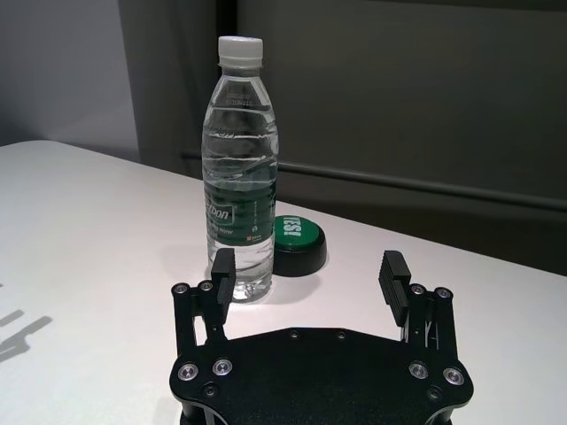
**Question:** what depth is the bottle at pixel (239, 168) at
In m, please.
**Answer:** about 0.264 m

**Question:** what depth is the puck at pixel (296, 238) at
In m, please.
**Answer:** about 0.374 m

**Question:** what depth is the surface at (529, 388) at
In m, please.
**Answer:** about 0.273 m

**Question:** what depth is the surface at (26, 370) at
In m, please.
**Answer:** about 0.258 m

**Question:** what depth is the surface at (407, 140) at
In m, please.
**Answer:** about 0.853 m

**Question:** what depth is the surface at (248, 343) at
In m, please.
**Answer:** about 0.110 m

